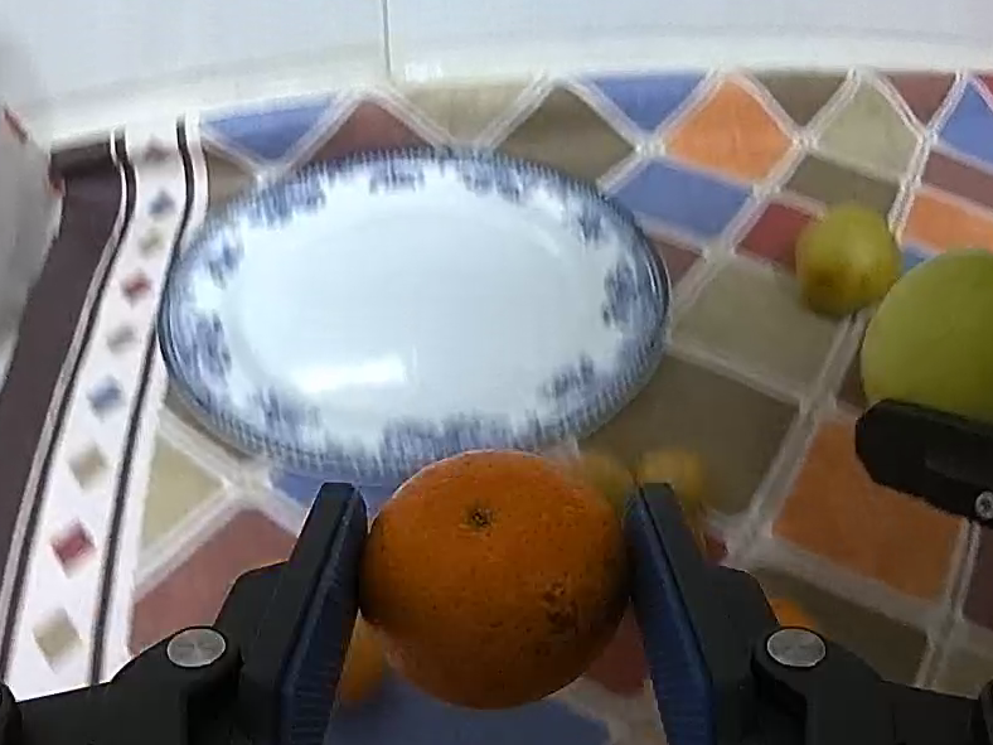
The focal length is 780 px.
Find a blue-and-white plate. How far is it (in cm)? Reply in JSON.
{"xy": [379, 317], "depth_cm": 32.8}
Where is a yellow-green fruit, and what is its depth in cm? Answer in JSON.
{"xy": [968, 333], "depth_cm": 13.6}
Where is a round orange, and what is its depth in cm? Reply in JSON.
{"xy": [492, 561], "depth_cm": 10.1}
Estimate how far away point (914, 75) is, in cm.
48.6
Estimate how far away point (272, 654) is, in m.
0.077
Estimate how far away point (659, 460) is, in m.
0.243
